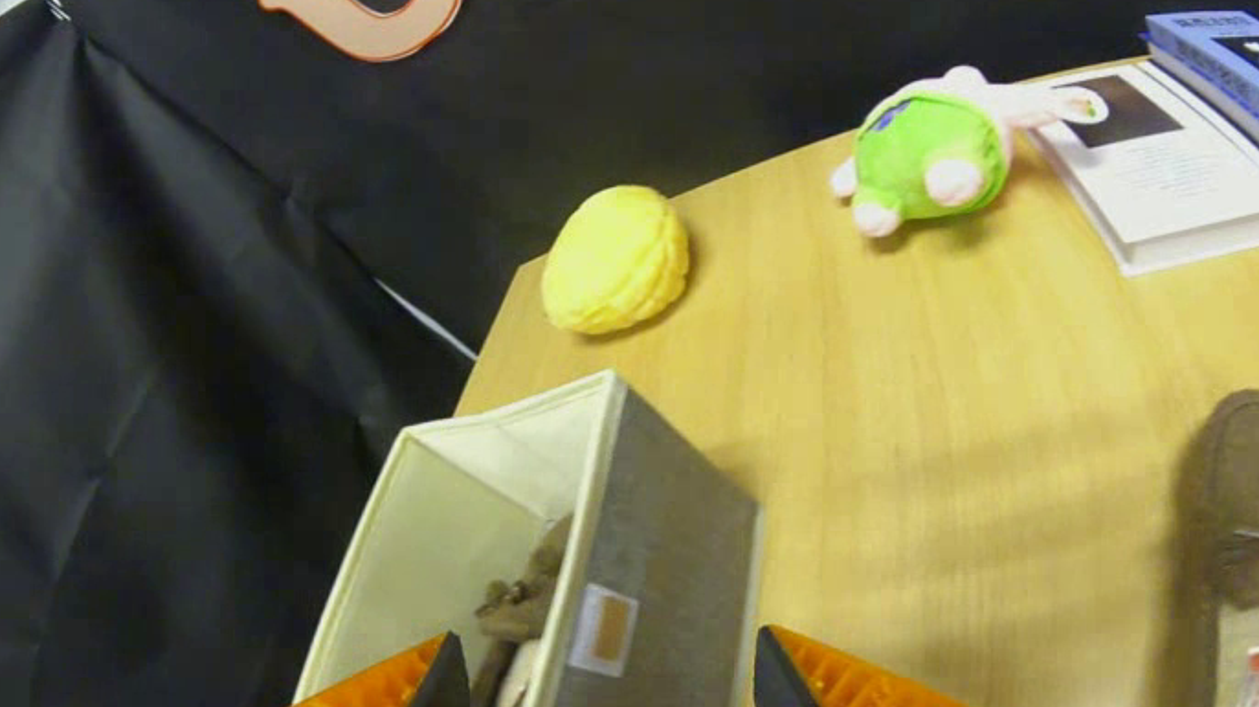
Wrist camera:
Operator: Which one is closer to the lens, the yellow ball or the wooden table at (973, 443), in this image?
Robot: the wooden table
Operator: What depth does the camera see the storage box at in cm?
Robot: approx. 21.4 centimeters
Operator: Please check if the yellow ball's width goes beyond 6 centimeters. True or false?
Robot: true
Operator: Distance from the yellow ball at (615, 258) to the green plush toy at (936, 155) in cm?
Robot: approx. 30.6 centimeters
